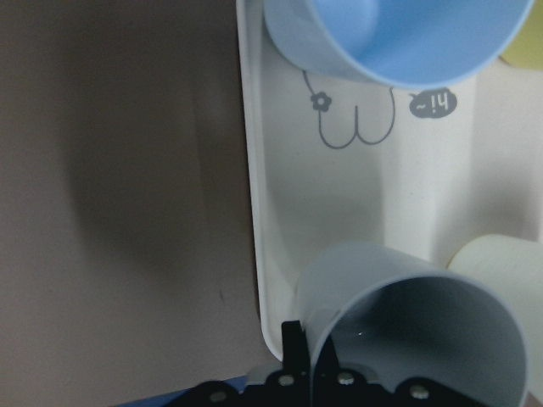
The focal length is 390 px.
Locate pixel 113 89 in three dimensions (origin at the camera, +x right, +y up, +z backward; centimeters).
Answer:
(-7.1, 5.1, -17.3)

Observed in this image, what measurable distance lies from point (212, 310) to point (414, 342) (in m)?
0.11

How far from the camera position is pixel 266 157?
0.20m

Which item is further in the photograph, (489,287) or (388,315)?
(388,315)

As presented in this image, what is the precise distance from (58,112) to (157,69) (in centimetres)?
4.7

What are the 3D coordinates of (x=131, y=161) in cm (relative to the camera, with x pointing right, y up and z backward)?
(-6.6, 2.0, -18.2)

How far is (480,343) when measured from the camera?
6.76 inches

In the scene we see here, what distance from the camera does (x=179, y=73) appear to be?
0.18m

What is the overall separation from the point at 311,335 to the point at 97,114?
0.429ft

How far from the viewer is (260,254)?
0.20 m

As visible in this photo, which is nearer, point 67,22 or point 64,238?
point 67,22

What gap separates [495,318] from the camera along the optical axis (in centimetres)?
17.2

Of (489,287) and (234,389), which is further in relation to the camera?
(489,287)

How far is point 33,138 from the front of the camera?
0.560 feet

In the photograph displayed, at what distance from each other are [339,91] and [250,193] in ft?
0.22

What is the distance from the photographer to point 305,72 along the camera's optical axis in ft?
0.62

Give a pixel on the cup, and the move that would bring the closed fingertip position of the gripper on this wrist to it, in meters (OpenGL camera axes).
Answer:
(424,326), offset (0.065, -0.005, -0.042)

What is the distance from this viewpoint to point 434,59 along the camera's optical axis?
13.2 centimetres
